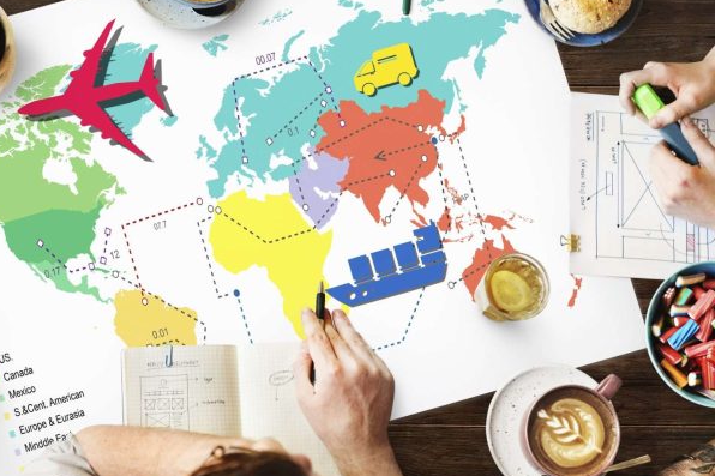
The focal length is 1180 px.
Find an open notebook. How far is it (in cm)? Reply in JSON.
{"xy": [223, 396], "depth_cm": 131.0}
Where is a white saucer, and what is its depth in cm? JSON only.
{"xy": [512, 425], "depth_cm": 131.7}
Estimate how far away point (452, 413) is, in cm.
134.4
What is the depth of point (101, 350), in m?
1.322
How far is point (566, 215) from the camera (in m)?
1.361
